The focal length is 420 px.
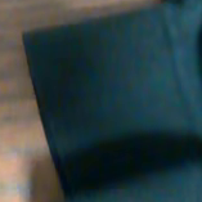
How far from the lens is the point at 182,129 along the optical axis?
0.19m

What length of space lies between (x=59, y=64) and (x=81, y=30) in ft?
0.06

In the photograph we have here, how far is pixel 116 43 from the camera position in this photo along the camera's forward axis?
0.636ft

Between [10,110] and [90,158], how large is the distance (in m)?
0.04

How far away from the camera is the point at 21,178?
0.593 ft

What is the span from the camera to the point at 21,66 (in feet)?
0.61

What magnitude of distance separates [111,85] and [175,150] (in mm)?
41

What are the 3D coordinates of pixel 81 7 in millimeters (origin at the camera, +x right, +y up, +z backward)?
(-9, 44, -194)

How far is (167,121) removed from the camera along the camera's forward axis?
19.2 centimetres

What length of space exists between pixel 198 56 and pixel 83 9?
0.06 metres

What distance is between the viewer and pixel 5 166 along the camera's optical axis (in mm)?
180

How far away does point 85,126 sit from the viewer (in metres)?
0.19

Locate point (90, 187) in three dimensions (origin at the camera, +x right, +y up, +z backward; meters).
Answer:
(-0.004, -0.038, -0.184)

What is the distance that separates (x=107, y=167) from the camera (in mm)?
186

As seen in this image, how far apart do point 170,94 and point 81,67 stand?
0.04m

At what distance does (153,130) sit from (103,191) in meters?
0.04

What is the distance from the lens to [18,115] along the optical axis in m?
0.18

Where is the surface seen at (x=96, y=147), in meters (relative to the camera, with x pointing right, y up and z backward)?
(-0.002, -0.020, -0.186)
